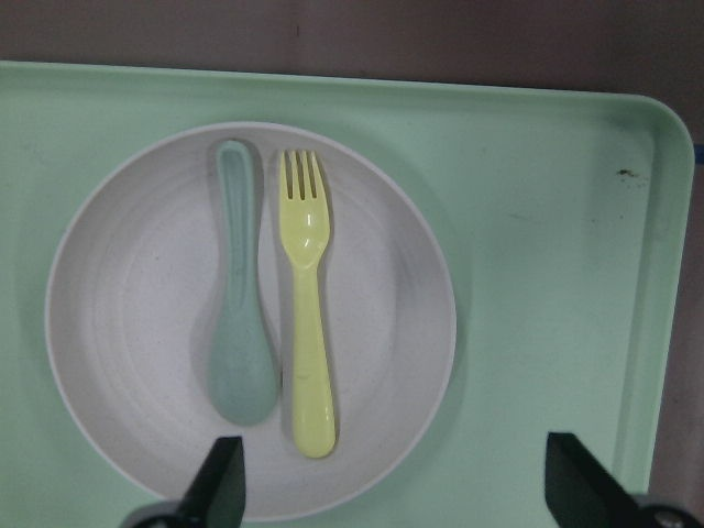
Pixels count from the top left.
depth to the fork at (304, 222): 255 mm
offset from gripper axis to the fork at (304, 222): Left 38 mm, then up 70 mm
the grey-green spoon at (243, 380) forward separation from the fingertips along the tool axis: 113 mm
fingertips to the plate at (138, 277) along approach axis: 111 mm
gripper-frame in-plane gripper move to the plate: Left 126 mm, then up 41 mm
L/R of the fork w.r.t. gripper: Left
